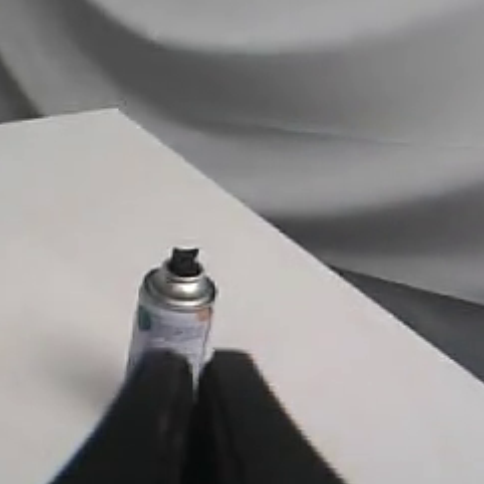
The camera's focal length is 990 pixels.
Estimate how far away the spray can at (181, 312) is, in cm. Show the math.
Real size ~ 5.4 cm
Endpoints: (137, 306), (211, 316)
Size in the image = sqrt((211 - 137)**2 + (316 - 306)**2) = 75 px
Distance = focal length * real size / size in the image = 990 * 5.4 / 75 = 71.3 cm
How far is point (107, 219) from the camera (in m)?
1.050
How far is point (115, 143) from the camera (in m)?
1.215
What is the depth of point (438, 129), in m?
1.178
